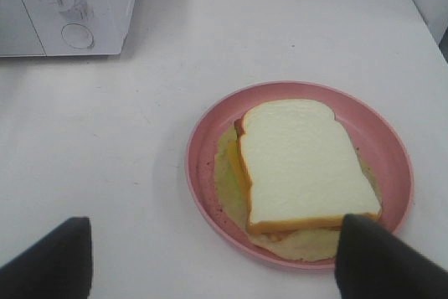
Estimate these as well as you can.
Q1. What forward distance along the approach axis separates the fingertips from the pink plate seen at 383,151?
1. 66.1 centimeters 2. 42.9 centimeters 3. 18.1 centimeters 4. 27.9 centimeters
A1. 4. 27.9 centimeters

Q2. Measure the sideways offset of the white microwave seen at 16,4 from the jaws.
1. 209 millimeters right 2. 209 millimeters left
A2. 2. 209 millimeters left

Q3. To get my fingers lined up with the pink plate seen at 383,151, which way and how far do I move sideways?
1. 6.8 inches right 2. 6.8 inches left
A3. 1. 6.8 inches right

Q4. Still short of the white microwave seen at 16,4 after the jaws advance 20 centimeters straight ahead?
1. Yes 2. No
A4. 1. Yes

